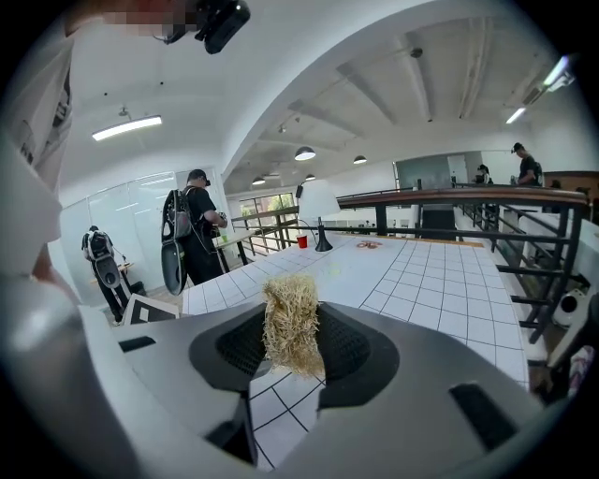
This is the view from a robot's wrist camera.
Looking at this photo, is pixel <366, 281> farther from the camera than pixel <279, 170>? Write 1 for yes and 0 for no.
0
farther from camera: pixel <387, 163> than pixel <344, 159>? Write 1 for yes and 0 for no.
0
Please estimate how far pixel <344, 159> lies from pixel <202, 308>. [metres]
6.08
